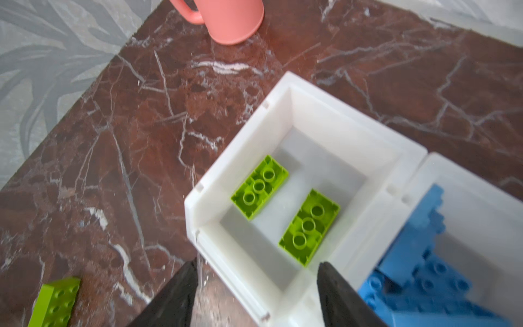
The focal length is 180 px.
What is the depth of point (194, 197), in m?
0.157
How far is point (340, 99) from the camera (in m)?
0.228
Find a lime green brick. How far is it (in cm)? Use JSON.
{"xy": [57, 295], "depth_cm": 22.6}
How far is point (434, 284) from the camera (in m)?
0.147
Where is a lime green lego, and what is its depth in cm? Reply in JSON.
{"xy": [311, 223], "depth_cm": 18.2}
